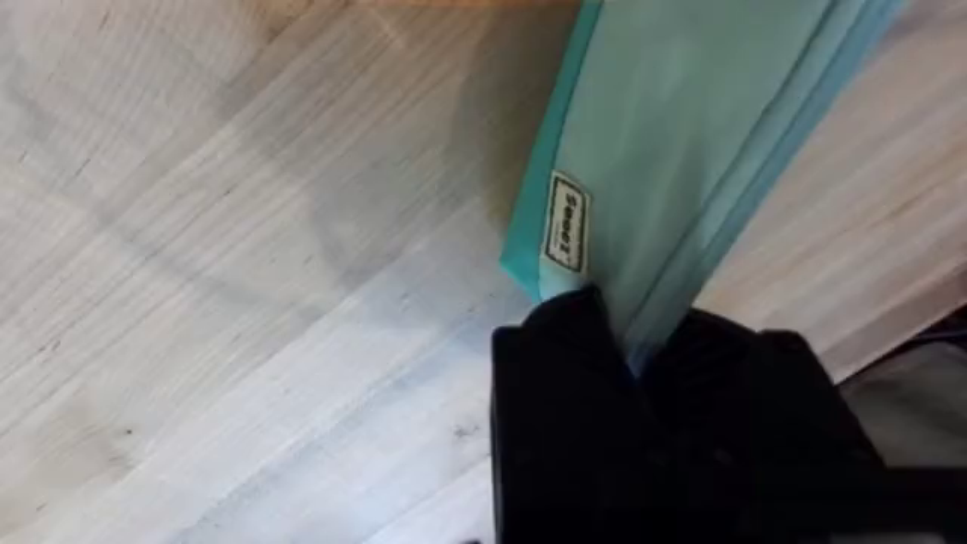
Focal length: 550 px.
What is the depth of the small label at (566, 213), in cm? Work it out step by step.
Actual span: about 3.0 cm
Endpoints: (564, 266), (568, 178)
Apparent span = sqrt((568 - 564)^2 + (266 - 178)^2) = 88 px
Depth = focal length * actual span / apparent span = 550 * 3.0 / 88 = 18.8 cm
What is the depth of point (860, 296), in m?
0.32
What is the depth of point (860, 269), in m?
0.31
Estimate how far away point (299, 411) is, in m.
0.27
